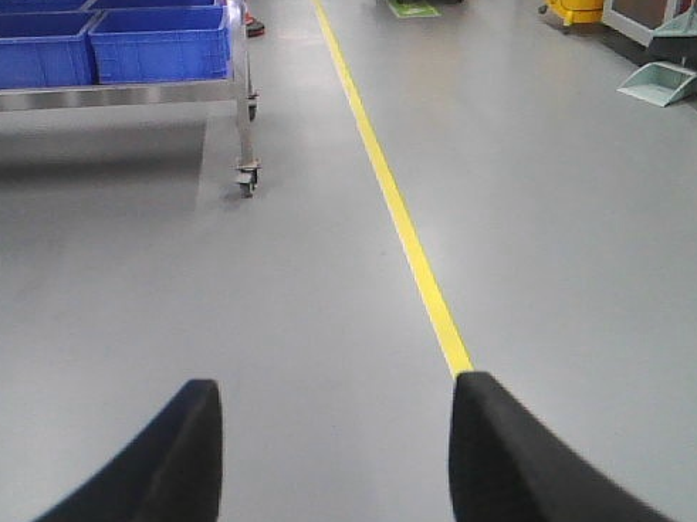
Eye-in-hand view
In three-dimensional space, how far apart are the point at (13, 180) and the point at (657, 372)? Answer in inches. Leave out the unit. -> 84.1
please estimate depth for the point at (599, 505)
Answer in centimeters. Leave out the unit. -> 8.6
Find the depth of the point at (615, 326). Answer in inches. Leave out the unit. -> 68.4
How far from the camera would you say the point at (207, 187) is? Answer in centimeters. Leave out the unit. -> 240.5
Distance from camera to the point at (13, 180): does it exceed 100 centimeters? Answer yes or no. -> Yes.
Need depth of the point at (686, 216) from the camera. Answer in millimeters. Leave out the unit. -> 2193
